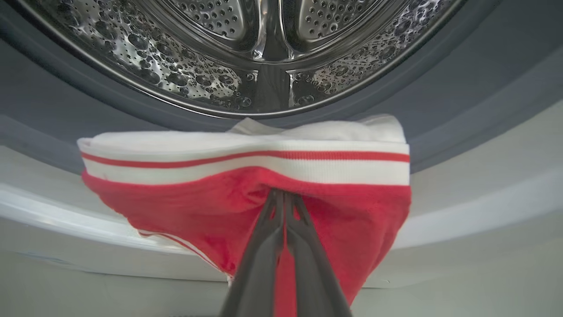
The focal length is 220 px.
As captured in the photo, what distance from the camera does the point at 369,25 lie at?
0.345m

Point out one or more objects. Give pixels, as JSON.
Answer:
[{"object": "clothes", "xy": [211, 207]}, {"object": "grey gasket", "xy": [440, 75]}, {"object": "steel drum", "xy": [272, 44]}]

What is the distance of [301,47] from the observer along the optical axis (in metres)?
0.386

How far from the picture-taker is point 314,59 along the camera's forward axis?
15.21 inches

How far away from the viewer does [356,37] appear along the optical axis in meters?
0.356

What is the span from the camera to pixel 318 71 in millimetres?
383

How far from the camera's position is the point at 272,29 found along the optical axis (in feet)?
1.225
